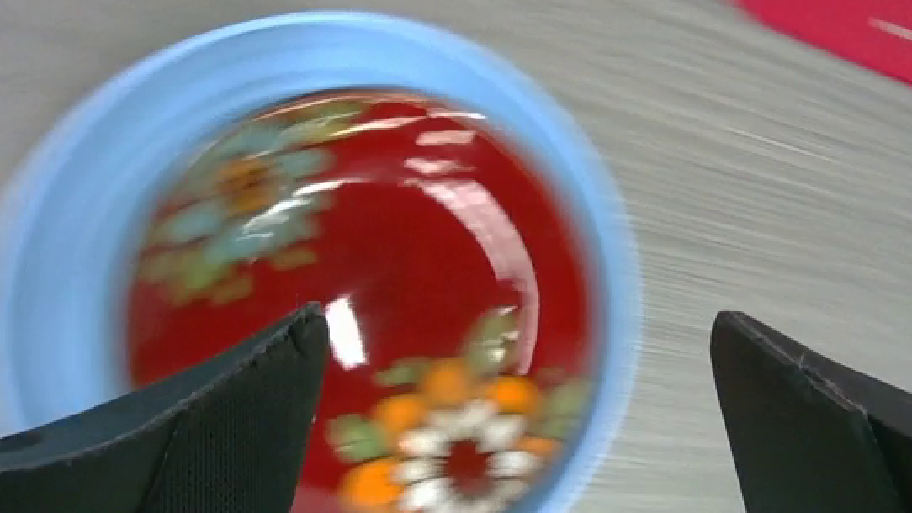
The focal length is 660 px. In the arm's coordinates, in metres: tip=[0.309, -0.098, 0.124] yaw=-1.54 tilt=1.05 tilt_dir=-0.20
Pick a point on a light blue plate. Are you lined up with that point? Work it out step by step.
Light blue plate: pixel (88, 187)
Going straight down, the gripper lands at: (430, 322)
Offset right in the image ≈ -0.106 m
Offset up in the image ≈ 0.039 m
Image right, in the arm's axes = (cos(yaw), sin(yaw)) = (cos(-1.54), sin(-1.54)) = (0.031, -1.000)
Image up, in the arm's axes = (-sin(yaw), cos(yaw)) = (1.000, 0.031)
Move = offset right * image right + offset up * image up = -0.106 * (0.031, -1.000) + 0.039 * (1.000, 0.031) = (0.036, 0.107) m
Goal = tip + move = (0.309, -0.098) + (0.036, 0.107) = (0.345, 0.009) m
Distance to move = sqrt(0.036^2 + 0.107^2) = 0.113 m
Lined up (within 0.02 m)? 0.113 >= 0.02, so no
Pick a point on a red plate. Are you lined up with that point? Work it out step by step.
Red plate: pixel (376, 204)
Going straight down, the gripper lands at: (430, 322)
Offset right in the image ≈ -0.020 m
Offset up in the image ≈ 0.041 m
Image right, in the arm's axes = (cos(yaw), sin(yaw)) = (cos(-1.54), sin(-1.54)) = (0.031, -1.000)
Image up, in the arm's axes = (-sin(yaw), cos(yaw)) = (1.000, 0.031)
Move = offset right * image right + offset up * image up = -0.020 * (0.031, -1.000) + 0.041 * (1.000, 0.031) = (0.040, 0.021) m
Goal = tip + move = (0.309, -0.098) + (0.040, 0.021) = (0.349, -0.077) m
Distance to move = sqrt(0.040^2 + 0.021^2) = 0.045 m
Lined up (within 0.02 m)? 0.045 >= 0.02, so no
